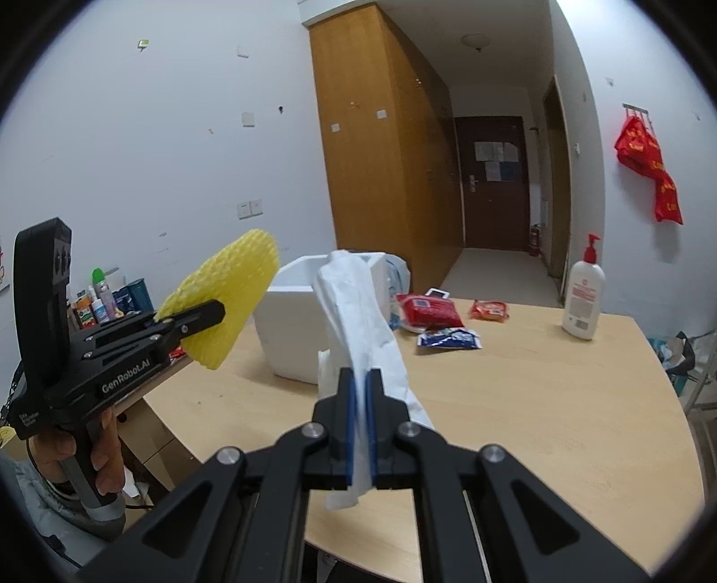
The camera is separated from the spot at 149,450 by 457 mm.
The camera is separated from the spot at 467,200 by 3704 mm.
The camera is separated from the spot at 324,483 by 67 mm.
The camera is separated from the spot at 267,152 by 1363 mm.
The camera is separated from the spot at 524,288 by 2405 mm.
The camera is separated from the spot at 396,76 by 1424 mm.
